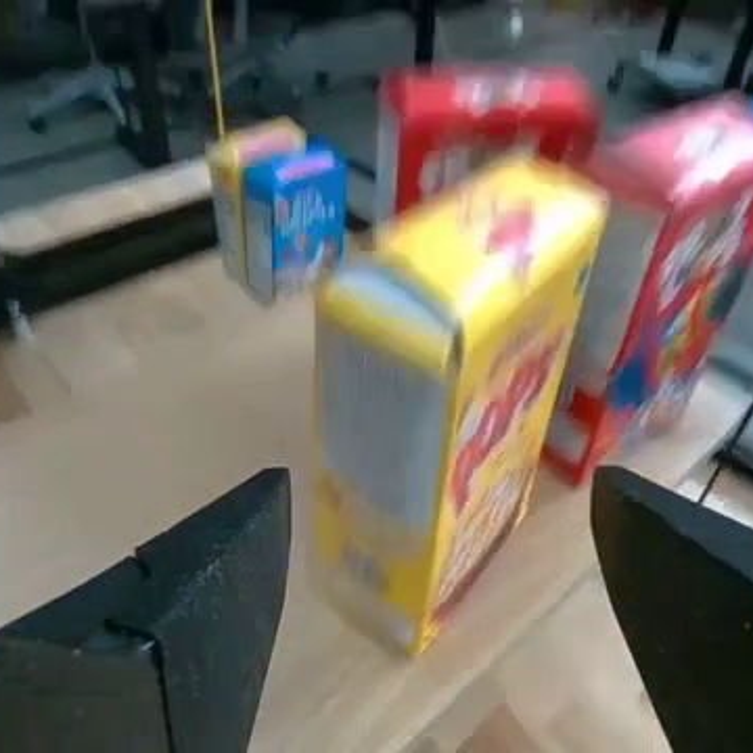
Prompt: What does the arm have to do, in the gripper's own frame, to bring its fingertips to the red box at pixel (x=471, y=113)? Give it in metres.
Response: 0.017 m right, 0.059 m up, 0.145 m forward.

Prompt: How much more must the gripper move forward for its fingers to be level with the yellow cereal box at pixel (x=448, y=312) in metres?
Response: 0.034 m.

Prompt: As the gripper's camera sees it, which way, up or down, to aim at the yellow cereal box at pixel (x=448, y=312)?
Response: Up.

